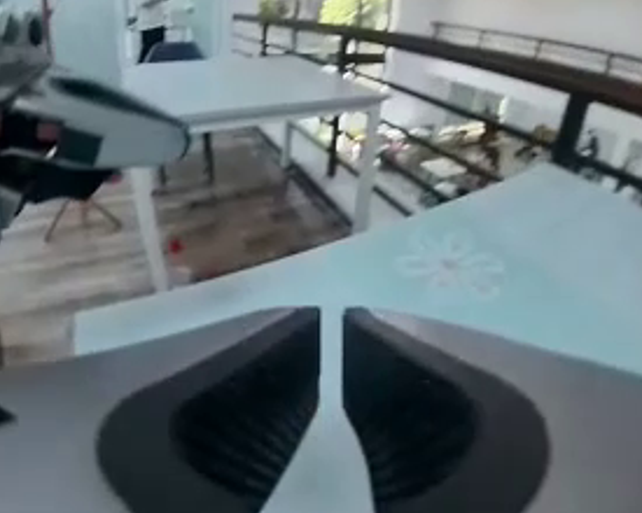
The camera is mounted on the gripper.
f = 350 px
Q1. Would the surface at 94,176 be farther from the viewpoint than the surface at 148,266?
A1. No.

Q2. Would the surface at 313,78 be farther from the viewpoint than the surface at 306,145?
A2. No.

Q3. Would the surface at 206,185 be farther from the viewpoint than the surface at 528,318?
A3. Yes.

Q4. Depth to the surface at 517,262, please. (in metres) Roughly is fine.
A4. 0.5

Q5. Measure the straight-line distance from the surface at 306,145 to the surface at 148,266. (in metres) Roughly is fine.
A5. 1.4

